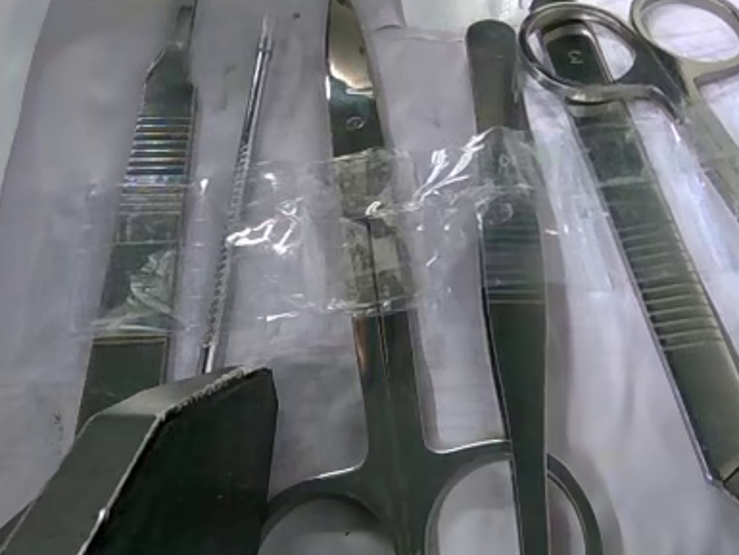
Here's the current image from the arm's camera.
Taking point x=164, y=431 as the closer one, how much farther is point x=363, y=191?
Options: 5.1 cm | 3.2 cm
5.1 cm
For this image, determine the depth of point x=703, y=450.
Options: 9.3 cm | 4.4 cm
9.3 cm
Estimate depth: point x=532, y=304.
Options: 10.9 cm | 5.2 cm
10.9 cm
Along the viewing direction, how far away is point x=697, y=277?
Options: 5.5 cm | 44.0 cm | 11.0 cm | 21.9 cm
11.0 cm
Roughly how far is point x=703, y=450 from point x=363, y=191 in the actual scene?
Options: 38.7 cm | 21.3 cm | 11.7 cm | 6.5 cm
6.5 cm
